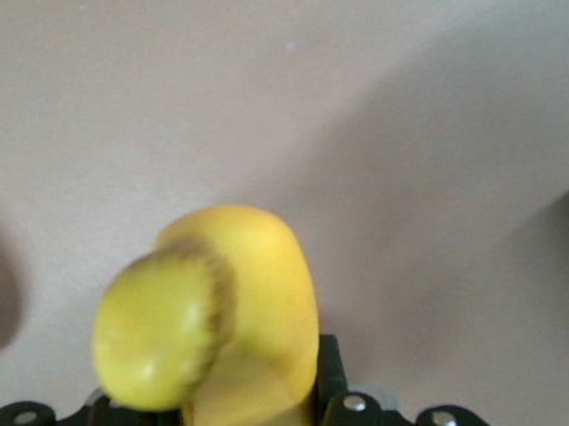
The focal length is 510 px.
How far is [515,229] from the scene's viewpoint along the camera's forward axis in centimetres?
31.2

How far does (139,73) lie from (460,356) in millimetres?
266

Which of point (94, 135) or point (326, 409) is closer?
point (326, 409)

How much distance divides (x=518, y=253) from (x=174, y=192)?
0.710ft

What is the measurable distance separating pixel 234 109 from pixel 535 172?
188 mm

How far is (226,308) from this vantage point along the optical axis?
108mm

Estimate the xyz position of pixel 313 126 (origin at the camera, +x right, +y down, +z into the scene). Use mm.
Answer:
(18, -52, 302)

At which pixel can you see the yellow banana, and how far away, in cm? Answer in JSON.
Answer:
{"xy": [246, 325], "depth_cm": 11.7}

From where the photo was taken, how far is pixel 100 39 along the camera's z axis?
293 millimetres

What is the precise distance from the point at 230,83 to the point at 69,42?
3.90 inches

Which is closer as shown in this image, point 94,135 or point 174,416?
point 174,416

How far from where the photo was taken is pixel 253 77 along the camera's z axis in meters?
0.30

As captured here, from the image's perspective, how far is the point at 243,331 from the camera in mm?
117

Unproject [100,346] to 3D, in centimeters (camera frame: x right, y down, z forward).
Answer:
(-3.6, 2.6, 9.9)

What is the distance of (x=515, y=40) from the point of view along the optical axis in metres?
0.30

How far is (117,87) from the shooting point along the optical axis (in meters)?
0.30

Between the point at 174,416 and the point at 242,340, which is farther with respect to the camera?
the point at 174,416

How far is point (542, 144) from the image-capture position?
1.000ft
